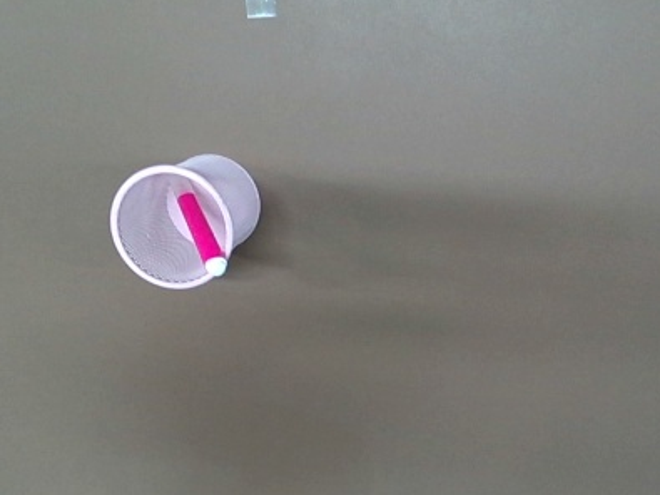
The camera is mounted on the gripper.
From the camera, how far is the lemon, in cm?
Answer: No lemon in this image.
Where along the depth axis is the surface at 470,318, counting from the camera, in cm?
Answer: 55.6
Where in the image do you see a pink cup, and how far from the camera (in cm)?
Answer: 241,198, 50.3 cm
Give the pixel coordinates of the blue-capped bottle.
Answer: Not in this picture.
